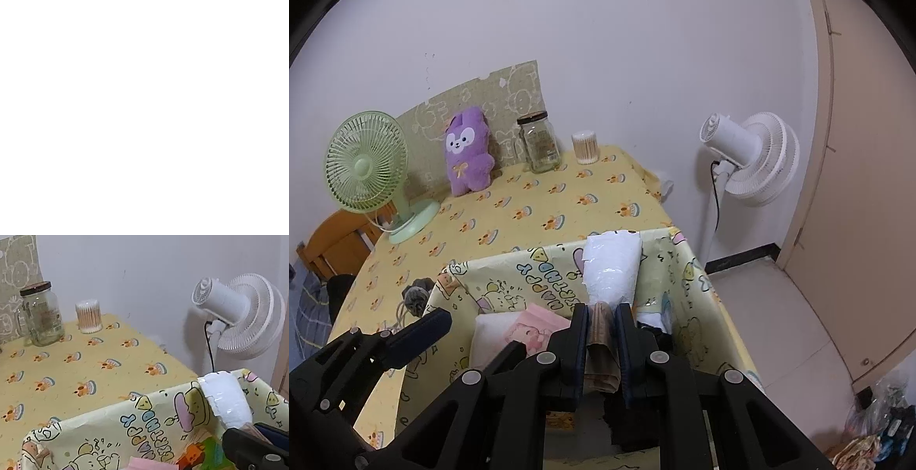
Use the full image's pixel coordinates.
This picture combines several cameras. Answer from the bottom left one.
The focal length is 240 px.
- depth of the yellow cartoon-print storage box at pixel (124, 427) (millimeters): 166
- est. distance the yellow cartoon-print storage box at pixel (124, 427) to the surface at (151, 308) (millimeters): 627
- distant one of the cotton-swab cup at pixel (89, 317), the surface at (103, 294): surface at (103, 294)
- the surface at (254, 346) distance to camera (millimeters): 635
- distance camera to the surface at (57, 250) (millimeters): 563
- sensor-to-surface at (12, 238) distance (millimeters): 491
- measured depth of the surface at (151, 308) (millimeters): 761
